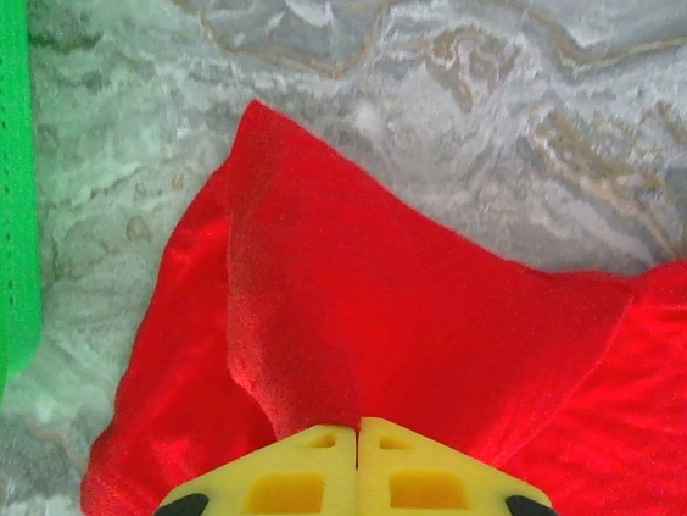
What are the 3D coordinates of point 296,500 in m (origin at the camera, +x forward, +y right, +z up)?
(0.072, -0.007, -0.037)

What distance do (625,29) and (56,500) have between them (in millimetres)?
418

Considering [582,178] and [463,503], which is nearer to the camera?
[463,503]

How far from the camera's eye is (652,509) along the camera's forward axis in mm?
263

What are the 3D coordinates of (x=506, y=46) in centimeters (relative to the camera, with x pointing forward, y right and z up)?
(27.4, 9.4, 12.1)

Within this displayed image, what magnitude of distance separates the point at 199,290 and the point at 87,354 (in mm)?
71

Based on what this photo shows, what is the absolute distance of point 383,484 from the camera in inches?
2.61

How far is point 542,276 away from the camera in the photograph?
0.27m

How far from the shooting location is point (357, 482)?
66 mm

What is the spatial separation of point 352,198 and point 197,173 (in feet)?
0.29

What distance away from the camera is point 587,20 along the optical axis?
27.7 cm

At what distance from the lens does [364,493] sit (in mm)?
63

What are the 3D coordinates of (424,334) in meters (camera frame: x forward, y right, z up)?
(0.241, 0.041, -0.039)

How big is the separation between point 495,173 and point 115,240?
215mm

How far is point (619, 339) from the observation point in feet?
0.86

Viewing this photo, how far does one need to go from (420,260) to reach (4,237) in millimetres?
195

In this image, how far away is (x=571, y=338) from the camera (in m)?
0.25

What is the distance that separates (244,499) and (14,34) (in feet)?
0.86

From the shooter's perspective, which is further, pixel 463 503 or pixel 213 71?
pixel 213 71

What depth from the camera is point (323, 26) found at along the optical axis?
10.63 inches
